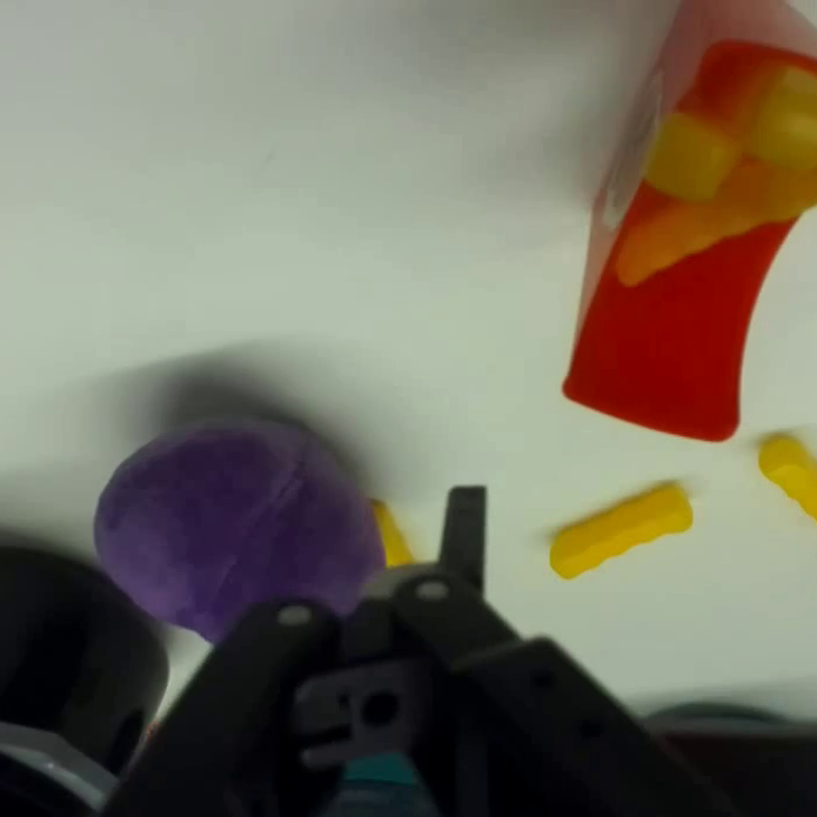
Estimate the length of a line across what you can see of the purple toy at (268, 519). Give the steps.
True span ≈ 7.7 cm
Endpoints: (100, 556), (366, 498)
Apparent span = sqrt((366 - 100)^2 + (556 - 498)^2) = 272 px
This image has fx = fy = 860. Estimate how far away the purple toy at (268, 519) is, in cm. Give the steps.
Depth = focal length * true span / apparent span = 860 * 7.7 / 272 = 24.3 cm
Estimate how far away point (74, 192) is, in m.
0.226
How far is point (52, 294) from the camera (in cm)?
24.8
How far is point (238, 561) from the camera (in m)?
0.239
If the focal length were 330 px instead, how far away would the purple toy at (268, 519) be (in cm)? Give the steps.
Depth = focal length * true span / apparent span = 330 * 7.7 / 272 = 9.3 cm
